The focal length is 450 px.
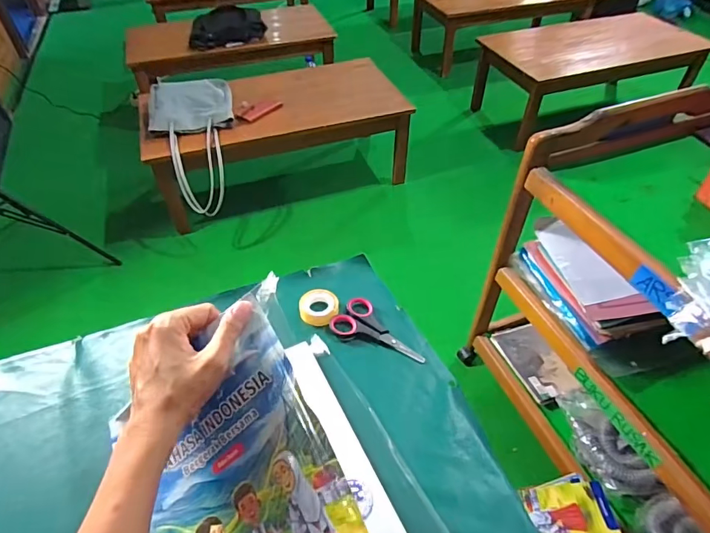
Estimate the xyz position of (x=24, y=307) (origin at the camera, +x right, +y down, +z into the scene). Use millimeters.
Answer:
(-1044, 129, 1413)

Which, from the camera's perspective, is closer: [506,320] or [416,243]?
[506,320]

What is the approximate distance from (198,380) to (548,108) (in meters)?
2.597

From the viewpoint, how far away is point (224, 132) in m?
1.517

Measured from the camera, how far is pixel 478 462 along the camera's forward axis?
0.419 meters

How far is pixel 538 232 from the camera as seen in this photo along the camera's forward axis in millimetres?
949

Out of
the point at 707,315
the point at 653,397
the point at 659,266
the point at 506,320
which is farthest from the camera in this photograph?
the point at 506,320

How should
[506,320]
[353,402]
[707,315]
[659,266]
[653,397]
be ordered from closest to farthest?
[353,402], [707,315], [659,266], [653,397], [506,320]

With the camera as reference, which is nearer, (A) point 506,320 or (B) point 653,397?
(B) point 653,397

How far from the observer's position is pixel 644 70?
199.1cm

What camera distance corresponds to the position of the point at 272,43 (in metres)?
2.102

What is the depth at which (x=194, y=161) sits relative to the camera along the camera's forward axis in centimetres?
147.1

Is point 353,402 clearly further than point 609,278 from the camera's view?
No

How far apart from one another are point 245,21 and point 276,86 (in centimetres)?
60.4

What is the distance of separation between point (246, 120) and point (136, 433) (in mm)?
1423

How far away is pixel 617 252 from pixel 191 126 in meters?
1.352

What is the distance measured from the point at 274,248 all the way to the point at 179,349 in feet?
4.595

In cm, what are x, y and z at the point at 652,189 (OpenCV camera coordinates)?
(53.7, -13.9, 80.6)

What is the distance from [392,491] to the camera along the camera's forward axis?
392mm

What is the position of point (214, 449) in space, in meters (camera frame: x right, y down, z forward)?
(-0.119, 0.154, 0.378)

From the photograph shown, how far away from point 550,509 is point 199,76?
2047mm

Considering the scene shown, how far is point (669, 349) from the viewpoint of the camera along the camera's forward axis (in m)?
0.821

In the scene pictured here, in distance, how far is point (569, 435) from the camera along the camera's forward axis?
1033mm
